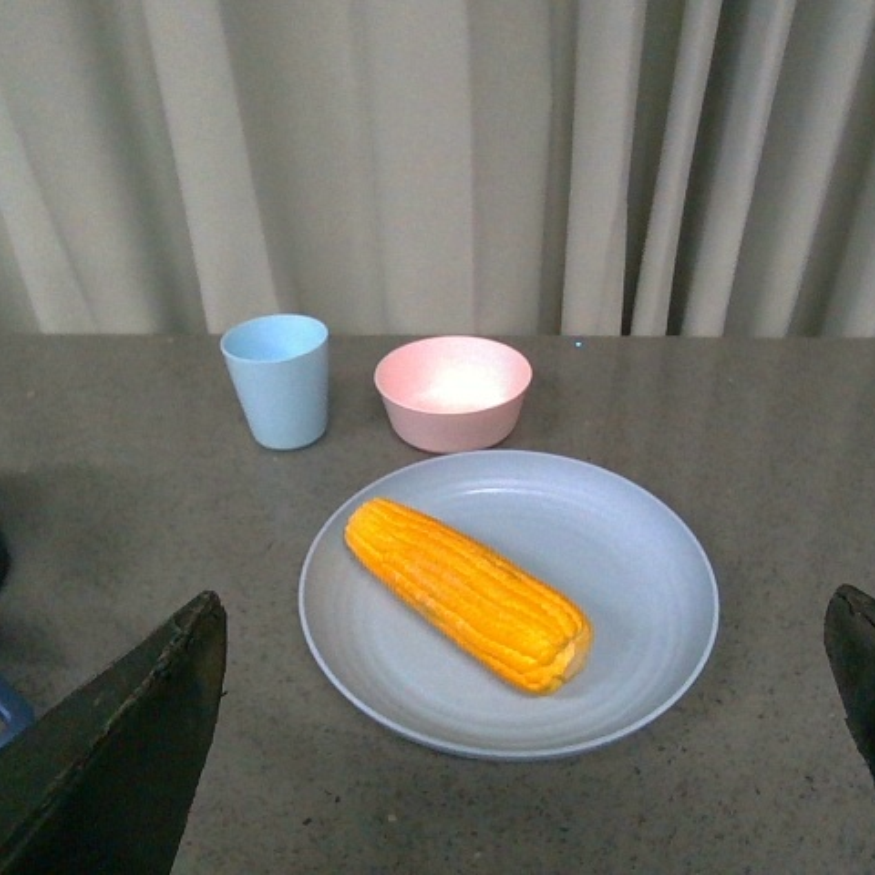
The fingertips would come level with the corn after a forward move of 19.8 cm.
